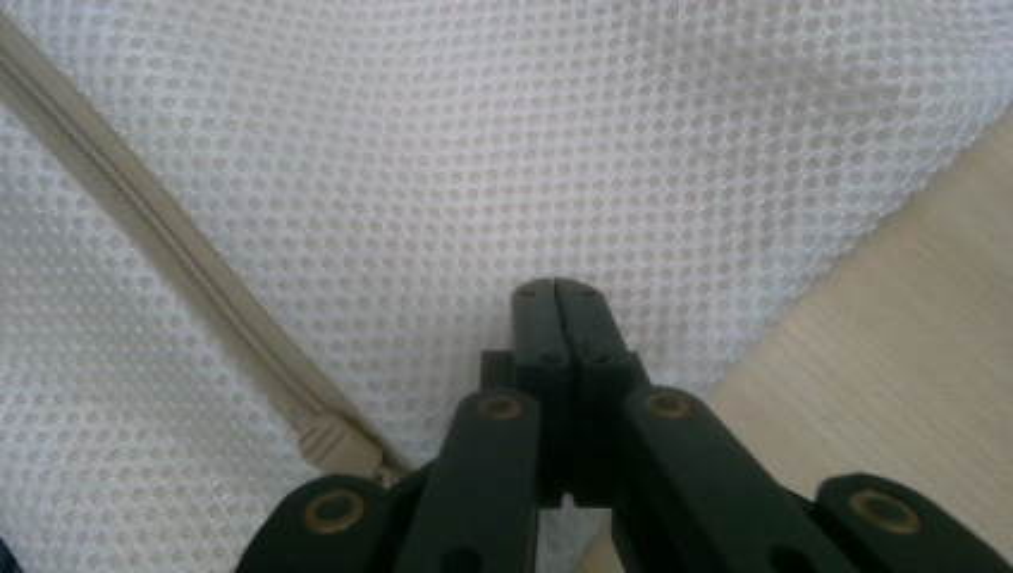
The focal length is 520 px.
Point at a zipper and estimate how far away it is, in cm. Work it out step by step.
Position in the image: (185, 282)
Endpoints: (162, 278), (207, 239)
Size in pixels = √((207 − 162)² + (278 − 239)²) = 60 px
Physical size ≈ 1.2 cm
Depth = focal length × physical size ÷ size in pixels = 520 × 1.2 ÷ 60 = 10.4 cm
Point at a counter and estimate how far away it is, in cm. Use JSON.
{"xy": [906, 359], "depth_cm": 11.0}
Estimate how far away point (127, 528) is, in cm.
9.4
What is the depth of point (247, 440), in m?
0.10
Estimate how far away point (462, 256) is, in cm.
10.8
